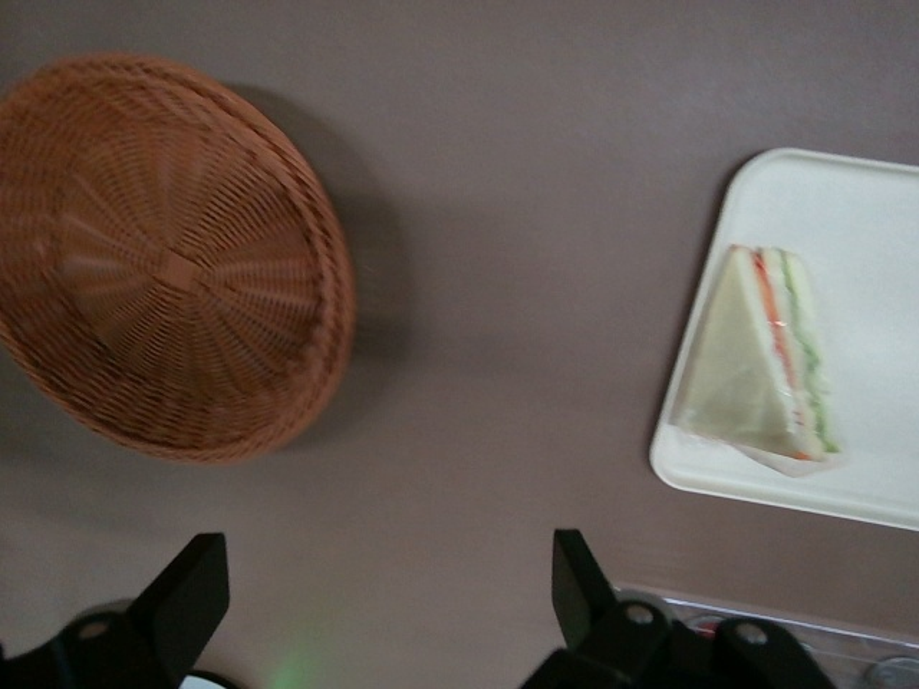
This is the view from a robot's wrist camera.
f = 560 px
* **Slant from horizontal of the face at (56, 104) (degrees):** 53 degrees
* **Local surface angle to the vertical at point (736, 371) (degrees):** 9 degrees
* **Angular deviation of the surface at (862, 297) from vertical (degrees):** 89 degrees
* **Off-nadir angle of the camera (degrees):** 21 degrees
